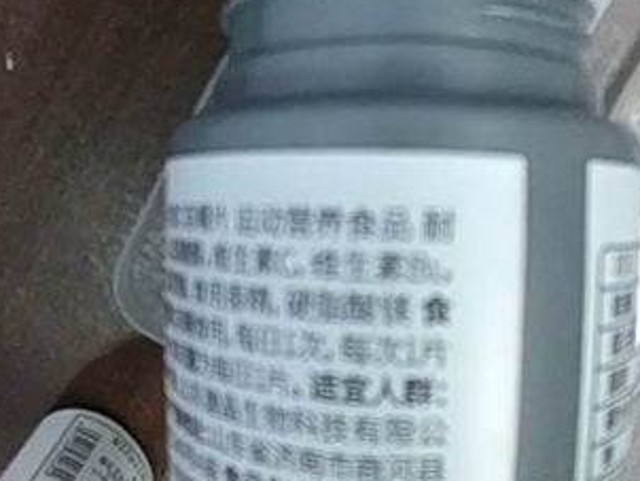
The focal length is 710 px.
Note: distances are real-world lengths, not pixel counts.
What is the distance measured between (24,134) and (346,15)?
0.372 feet

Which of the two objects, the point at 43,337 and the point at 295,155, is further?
the point at 43,337

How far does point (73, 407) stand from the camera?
177 mm

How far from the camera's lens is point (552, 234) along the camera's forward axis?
0.054 meters

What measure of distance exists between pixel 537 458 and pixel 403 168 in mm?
26

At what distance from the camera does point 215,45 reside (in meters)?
0.137

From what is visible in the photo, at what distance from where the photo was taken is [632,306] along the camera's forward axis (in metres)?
0.062

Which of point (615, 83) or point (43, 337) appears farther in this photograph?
point (43, 337)

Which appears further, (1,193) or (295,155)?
(1,193)

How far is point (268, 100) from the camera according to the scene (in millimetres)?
61

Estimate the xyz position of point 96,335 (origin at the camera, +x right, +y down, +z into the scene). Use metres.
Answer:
(-0.054, 0.024, 0.167)

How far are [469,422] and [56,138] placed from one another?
0.123 metres

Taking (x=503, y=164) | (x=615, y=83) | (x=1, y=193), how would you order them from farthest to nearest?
1. (x=1, y=193)
2. (x=615, y=83)
3. (x=503, y=164)

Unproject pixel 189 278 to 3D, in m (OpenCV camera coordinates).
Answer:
(-0.012, 0.004, 0.064)

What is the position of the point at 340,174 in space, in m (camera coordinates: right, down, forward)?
(0.002, -0.005, 0.054)

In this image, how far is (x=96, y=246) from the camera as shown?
0.158m

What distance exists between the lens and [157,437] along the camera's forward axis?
17.8 centimetres

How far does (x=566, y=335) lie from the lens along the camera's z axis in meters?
0.055

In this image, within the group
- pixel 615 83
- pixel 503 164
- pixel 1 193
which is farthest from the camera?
pixel 1 193

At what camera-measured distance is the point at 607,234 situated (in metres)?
0.057

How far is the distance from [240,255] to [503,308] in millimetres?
22
